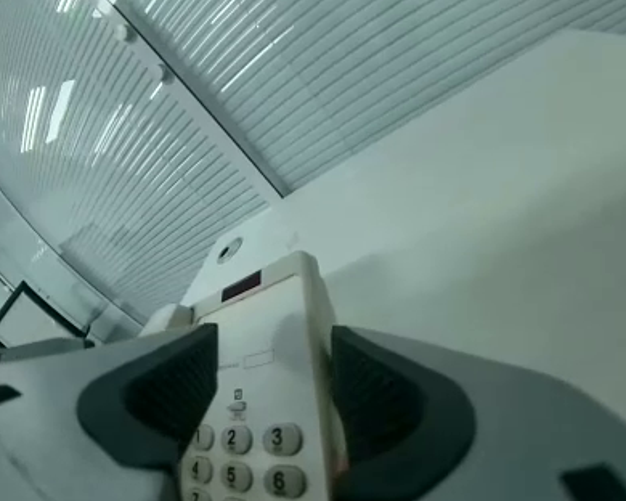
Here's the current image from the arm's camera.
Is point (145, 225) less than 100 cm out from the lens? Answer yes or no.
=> yes
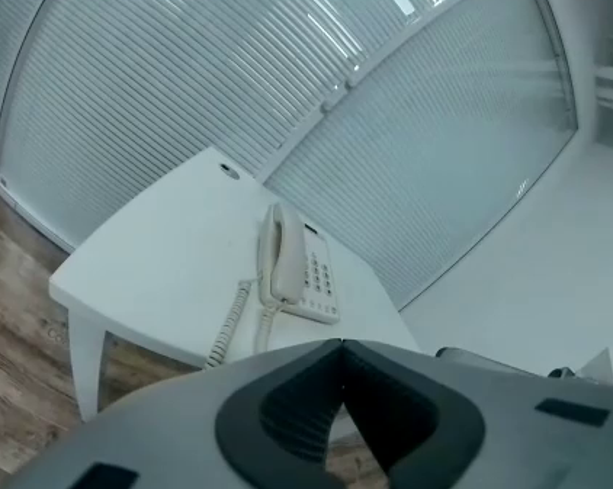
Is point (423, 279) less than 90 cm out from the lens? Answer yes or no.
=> no
